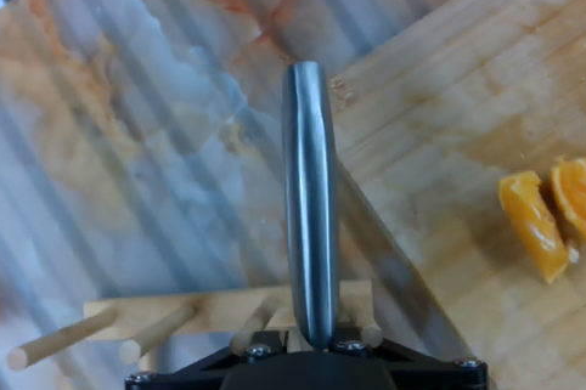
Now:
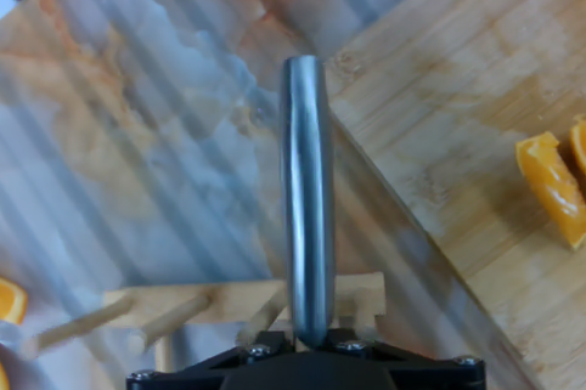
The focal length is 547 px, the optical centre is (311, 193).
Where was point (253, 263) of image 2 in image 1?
[232, 279]
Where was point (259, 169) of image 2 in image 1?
[245, 188]
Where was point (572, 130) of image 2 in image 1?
[552, 170]
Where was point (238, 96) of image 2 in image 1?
[229, 114]
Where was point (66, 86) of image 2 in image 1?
[50, 91]
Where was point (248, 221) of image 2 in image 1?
[231, 240]
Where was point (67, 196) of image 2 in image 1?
[44, 204]
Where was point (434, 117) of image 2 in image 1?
[422, 148]
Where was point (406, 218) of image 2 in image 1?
[389, 245]
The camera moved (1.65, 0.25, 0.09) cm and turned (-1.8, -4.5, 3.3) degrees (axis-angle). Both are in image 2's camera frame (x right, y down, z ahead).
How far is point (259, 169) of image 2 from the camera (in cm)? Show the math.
In image 1: (245, 188)
Lens distortion: small
Corrected for the turn = (245, 188) rotated by (1.8, 4.5, -3.3) degrees = (288, 173)
Parallax in x = 288 − 259 = 29 px
Pixels from centre = 288 − 311 = -23 px
Depth = (focal length × move right − pixels from centre × move ahead) ÷ parallax = (547 × 1.65 − (-23) × 0.09) ÷ 29 = (902.55 − (-2.07)) ÷ 29 = 904.62 ÷ 29 = 31.2 cm
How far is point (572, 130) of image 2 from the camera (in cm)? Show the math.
In image 1: (552, 170)
Lens distortion: small
Corrected for the turn = (552, 170) rotated by (1.8, 4.5, -3.3) degrees = (604, 136)
Parallax in x = 604 − 572 = 32 px
Pixels from centre = 604 − 311 = 293 px
Depth = (focal length × move right − pixels from centre × move ahead) ÷ parallax = (547 × 1.65 − 293 × 0.09) ÷ 32 = (902.55 − 26.37) ÷ 32 = 876.18 ÷ 32 = 27.4 cm
